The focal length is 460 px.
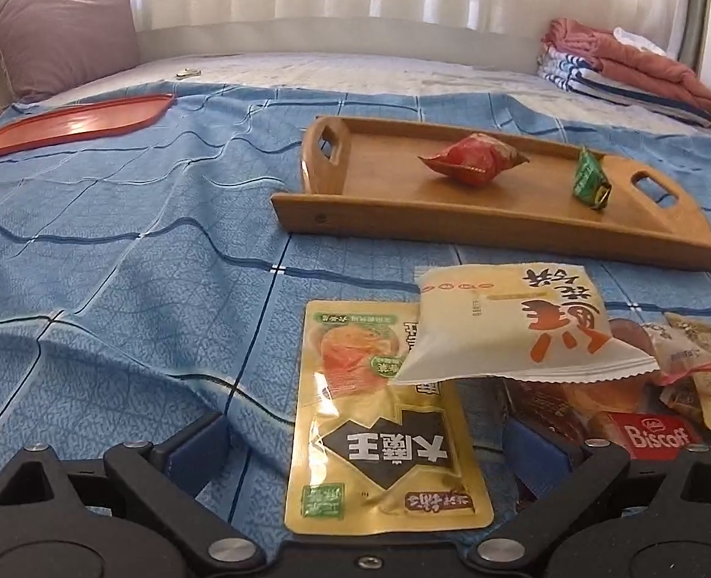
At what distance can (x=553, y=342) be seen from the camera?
0.15 metres

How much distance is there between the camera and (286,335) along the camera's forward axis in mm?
208

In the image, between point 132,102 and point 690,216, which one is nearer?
point 690,216

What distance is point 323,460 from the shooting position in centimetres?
14.6

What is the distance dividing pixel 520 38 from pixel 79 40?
1.53 meters

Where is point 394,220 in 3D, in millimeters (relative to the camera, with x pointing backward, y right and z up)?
(-292, 25, 44)

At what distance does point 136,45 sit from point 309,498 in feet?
5.91

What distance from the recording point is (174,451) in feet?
0.34

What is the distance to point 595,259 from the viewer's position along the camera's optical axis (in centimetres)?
30.2

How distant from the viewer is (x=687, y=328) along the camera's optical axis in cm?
22.7

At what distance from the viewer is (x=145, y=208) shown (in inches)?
12.20

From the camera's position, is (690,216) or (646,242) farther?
(690,216)

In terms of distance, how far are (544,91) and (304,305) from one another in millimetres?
1177

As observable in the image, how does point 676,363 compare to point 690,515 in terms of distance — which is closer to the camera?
point 690,515

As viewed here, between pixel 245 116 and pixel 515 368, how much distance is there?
49.8cm

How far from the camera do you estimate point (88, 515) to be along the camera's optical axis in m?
0.06

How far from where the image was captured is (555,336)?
0.493 ft

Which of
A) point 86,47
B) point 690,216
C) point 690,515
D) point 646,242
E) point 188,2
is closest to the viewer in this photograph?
point 690,515

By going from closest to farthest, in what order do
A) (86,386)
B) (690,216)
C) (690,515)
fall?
(690,515) < (86,386) < (690,216)

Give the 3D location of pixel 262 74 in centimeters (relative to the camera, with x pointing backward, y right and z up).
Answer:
(-99.8, -22.4, 51.2)

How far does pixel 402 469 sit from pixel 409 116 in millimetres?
517

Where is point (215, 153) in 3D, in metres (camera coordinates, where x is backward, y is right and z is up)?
(-0.427, -0.139, 0.134)

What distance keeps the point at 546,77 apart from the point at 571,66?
0.19m
